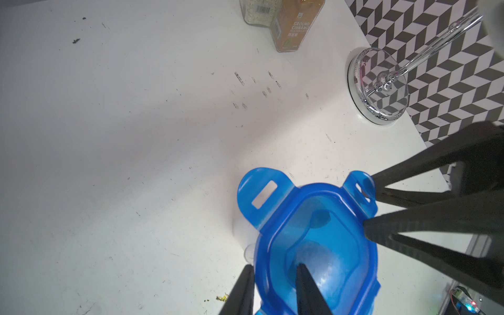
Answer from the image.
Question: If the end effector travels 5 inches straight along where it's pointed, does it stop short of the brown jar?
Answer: yep

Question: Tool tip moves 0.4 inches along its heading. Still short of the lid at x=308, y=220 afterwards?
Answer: yep

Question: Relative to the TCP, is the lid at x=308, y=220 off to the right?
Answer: yep

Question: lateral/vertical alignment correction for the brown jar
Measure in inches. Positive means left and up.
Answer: [-1.6, 6.2]

